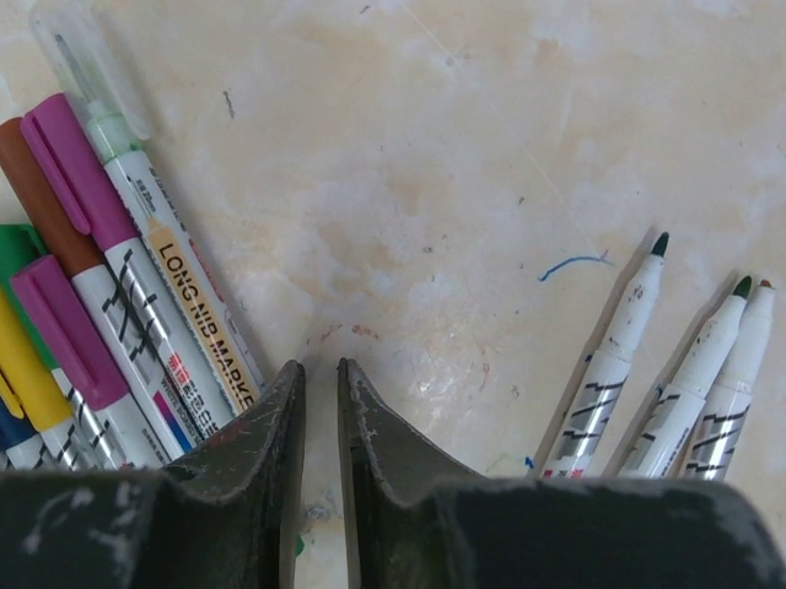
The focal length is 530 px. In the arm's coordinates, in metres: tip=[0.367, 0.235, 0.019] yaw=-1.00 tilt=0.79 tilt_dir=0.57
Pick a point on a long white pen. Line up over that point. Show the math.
Long white pen: at (682, 399)
Where the gripper would land: (323, 369)
Error right in the image ≈ 0.100 m
Error up in the image ≈ -0.007 m
Image right, in the arm's axes = (cos(yaw), sin(yaw)) = (cos(-1.00), sin(-1.00)) = (0.540, -0.841)
Image up, in the arm's axes = (-sin(yaw), cos(yaw)) = (0.841, 0.540)
Move = error right × image right + error up × image up = 0.100 × (0.540, -0.841) + (-0.007) × (0.841, 0.540) = (0.048, -0.088) m
New position = tip + move = (0.367, 0.235) + (0.048, -0.088) = (0.415, 0.147) m
Distance to move = √(0.048² + (-0.088)²) = 0.100 m
Lined up before the move (within 0.02 m)? 0.100 ≥ 0.02, so no
